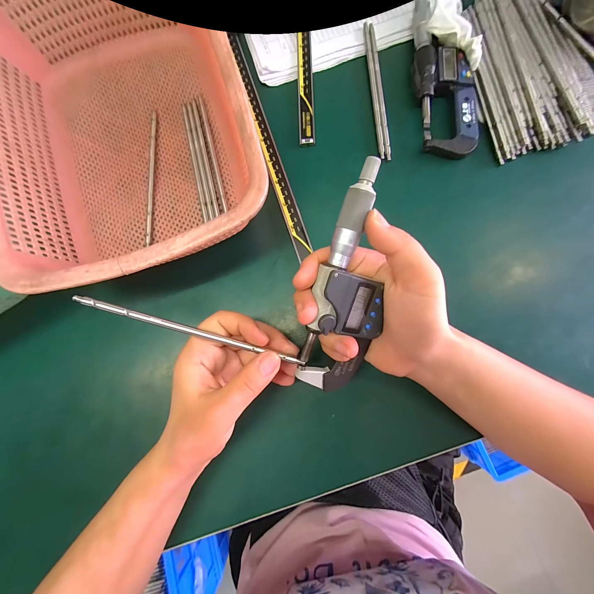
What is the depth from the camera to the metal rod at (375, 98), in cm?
27.1
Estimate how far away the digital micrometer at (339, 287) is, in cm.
17.4
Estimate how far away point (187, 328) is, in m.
0.179
